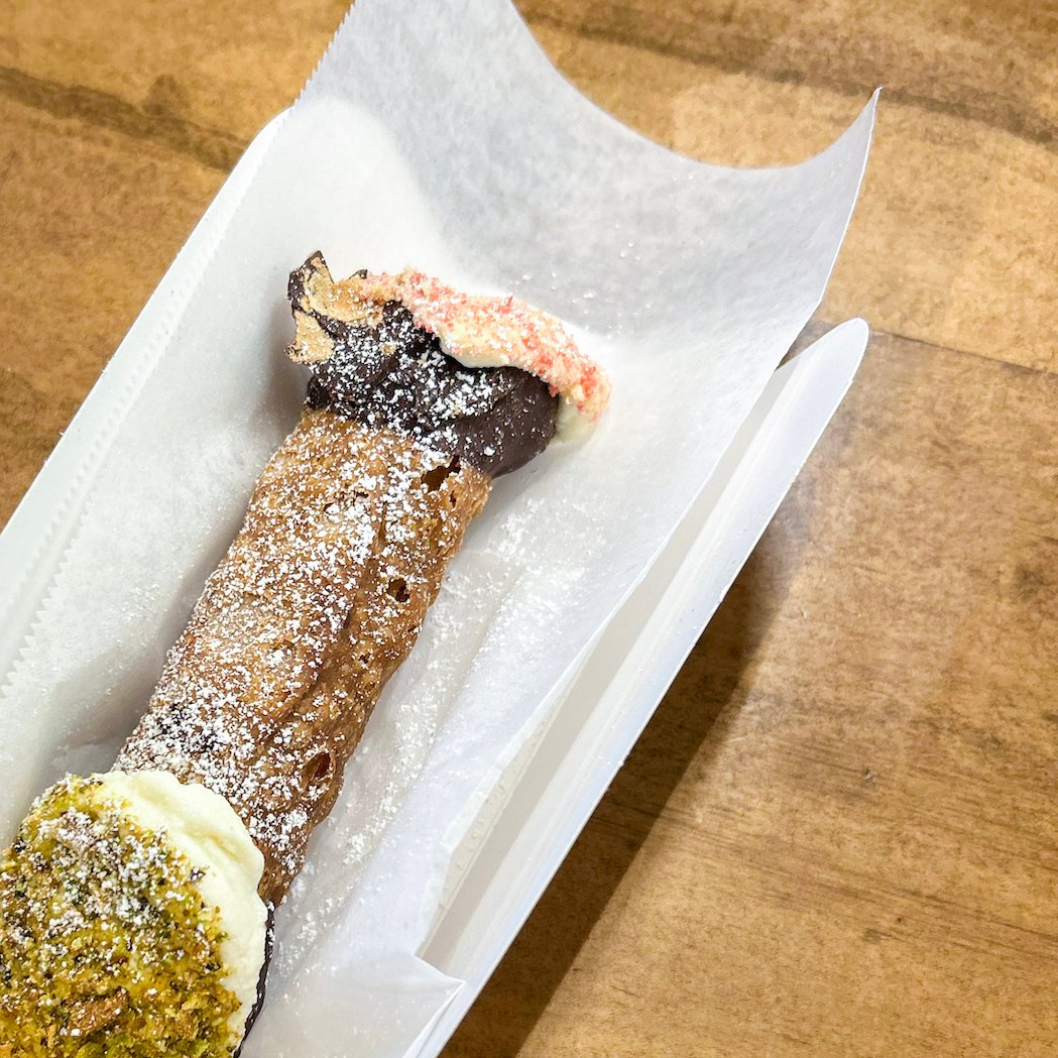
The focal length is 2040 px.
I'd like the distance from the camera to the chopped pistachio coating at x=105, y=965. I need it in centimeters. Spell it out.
twenty-eight centimetres
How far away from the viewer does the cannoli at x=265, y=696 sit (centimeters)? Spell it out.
twenty-nine centimetres
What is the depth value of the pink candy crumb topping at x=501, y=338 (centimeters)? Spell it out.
thirty centimetres
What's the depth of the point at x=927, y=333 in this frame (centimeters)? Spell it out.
thirty-two centimetres
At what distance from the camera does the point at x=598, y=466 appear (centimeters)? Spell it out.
thirty-two centimetres
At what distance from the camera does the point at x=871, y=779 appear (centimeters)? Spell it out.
thirty-one centimetres
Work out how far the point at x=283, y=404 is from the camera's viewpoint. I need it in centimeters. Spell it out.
thirty-two centimetres
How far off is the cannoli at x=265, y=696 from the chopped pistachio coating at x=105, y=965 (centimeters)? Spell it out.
four centimetres
